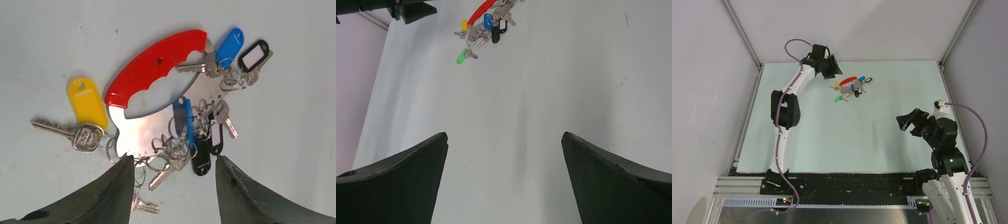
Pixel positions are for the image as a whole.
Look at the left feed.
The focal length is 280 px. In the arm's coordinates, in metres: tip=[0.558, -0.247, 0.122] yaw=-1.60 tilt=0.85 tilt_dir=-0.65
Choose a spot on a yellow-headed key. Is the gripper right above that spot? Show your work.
Yellow-headed key: at (87, 103)
Where the gripper would land: (107, 127)
Offset right in the picture ~ -0.016 m
Offset up in the picture ~ 0.021 m
Picture right, in the arm's axes = (cos(yaw), sin(yaw)) = (cos(-1.60), sin(-1.60)) = (-0.029, -1.000)
Picture up, in the arm's axes = (-sin(yaw), cos(yaw)) = (1.000, -0.029)
Move = offset right * picture right + offset up * picture up = -0.016 * (-0.029, -1.000) + 0.021 * (1.000, -0.029) = (0.021, 0.015) m
New position = tip + move = (0.558, -0.247) + (0.021, 0.015) = (0.579, -0.232) m
Distance to move = sqrt(0.021**2 + 0.015**2) = 0.026 m
Lined up (within 0.02 m)? 0.026 >= 0.02, so no
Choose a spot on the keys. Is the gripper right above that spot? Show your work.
Keys: at (186, 145)
Where the gripper would land: (107, 127)
Offset right in the picture ~ 0.083 m
Offset up in the picture ~ -0.031 m
Picture right, in the arm's axes = (cos(yaw), sin(yaw)) = (cos(-1.60), sin(-1.60)) = (-0.029, -1.000)
Picture up, in the arm's axes = (-sin(yaw), cos(yaw)) = (1.000, -0.029)
Move = offset right * picture right + offset up * picture up = 0.083 * (-0.029, -1.000) + (-0.031) * (1.000, -0.029) = (-0.033, -0.082) m
New position = tip + move = (0.558, -0.247) + (-0.033, -0.082) = (0.525, -0.329) m
Distance to move = sqrt((-0.033)**2 + (-0.082)**2) = 0.088 m
Lined up (within 0.02 m)? 0.088 >= 0.02, so no
